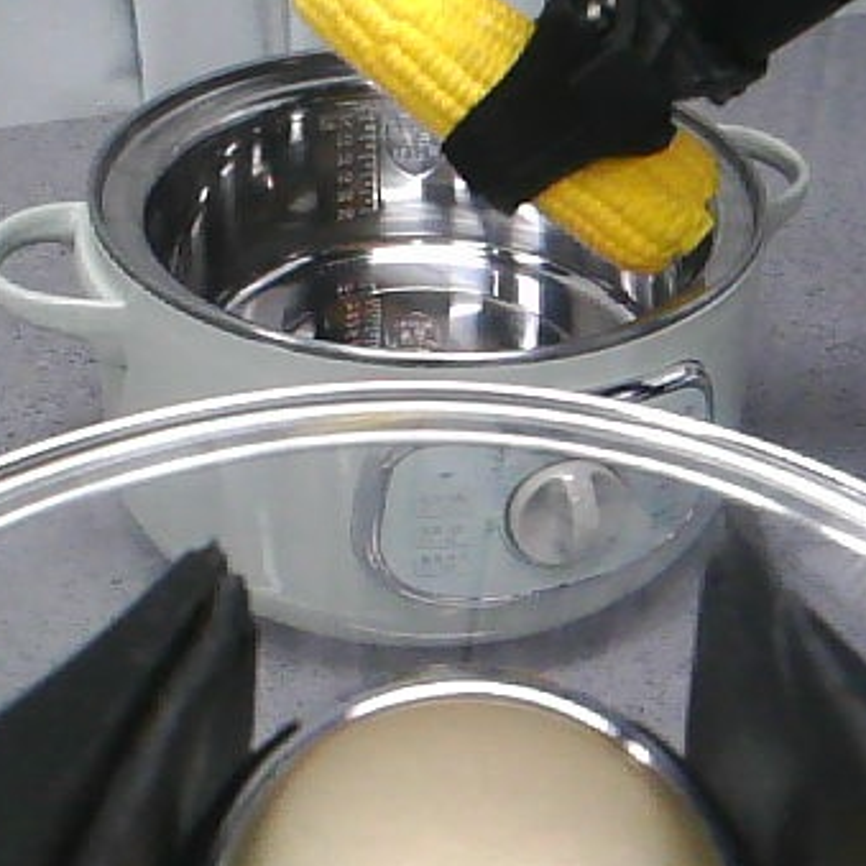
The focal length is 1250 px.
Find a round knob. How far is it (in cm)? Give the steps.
Position in the image: (568, 509)
Endpoints: (511, 539), (623, 483)
Size in pixels = sqrt((623 - 511)**2 + (539 - 483)**2) = 125 px
Real size ~ 3.8 cm
Depth = focal length * real size / size in pixels = 1250 * 3.8 / 125 = 38.0 cm
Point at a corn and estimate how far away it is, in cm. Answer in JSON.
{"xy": [433, 37], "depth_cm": 39.0}
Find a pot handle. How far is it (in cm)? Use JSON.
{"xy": [65, 220], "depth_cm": 43.5}
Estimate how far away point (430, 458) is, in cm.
36.0
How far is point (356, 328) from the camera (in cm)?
53.1
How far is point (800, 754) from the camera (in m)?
0.095
